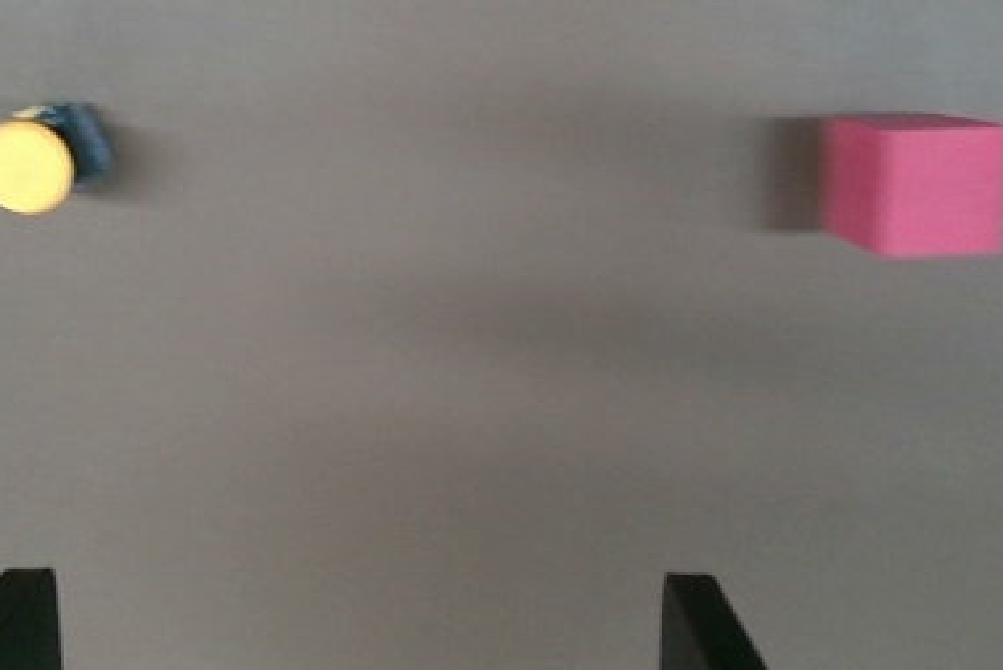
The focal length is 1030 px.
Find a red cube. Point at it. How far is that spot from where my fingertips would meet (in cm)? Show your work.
Where the fingertips would meet: at (359, 632), depth ≈ 16.4 cm
Red cube: at (919, 186), depth ≈ 47.0 cm
Forward = object depth - fingertip depth = 47.0 - 16.4 = 30.6 cm
Right of the fingertips ≈ 23.8 cm
Down from the fingertips ≈ -8.9 cm
Straight-line distance = sqrt(forward^2 + right^2 + down^2) = sqrt(30.6^2 + 23.8^2 + (-8.9)^2) = 39.8 cm
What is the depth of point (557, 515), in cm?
56.2
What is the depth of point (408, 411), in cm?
54.3
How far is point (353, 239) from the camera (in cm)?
52.0
